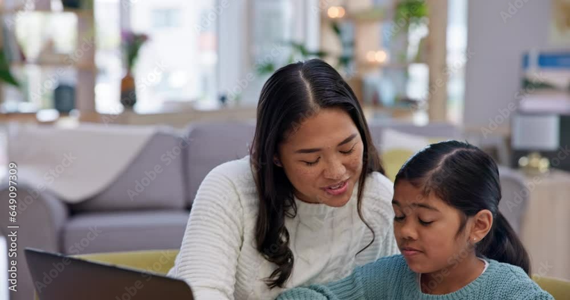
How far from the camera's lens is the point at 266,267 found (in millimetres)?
1390

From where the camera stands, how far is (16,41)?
4.49 meters

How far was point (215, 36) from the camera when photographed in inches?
283

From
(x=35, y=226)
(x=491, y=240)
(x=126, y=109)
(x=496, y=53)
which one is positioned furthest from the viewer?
(x=496, y=53)

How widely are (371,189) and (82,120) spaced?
11.6 feet

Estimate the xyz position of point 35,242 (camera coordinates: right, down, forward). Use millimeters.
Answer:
(-1026, 382, 2867)

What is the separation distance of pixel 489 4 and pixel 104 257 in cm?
490

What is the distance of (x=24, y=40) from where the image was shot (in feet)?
16.7

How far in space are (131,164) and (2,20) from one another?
177cm

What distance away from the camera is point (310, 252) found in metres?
1.44

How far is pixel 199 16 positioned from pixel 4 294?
446cm

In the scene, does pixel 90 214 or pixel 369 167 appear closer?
pixel 369 167

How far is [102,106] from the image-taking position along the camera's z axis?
629 centimetres

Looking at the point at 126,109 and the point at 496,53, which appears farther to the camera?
the point at 496,53

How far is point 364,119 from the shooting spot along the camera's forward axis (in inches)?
53.6

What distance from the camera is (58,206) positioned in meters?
3.01

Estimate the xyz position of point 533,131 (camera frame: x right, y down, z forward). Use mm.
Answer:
(1425, -108, 3998)

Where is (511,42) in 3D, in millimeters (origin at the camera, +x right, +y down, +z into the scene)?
(1834, -872, 5641)

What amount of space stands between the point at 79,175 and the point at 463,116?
366 cm

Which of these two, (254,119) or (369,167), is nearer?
(369,167)

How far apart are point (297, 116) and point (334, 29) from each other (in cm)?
455

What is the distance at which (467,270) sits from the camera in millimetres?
1267

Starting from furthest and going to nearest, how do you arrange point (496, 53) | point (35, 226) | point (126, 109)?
point (496, 53) > point (126, 109) > point (35, 226)
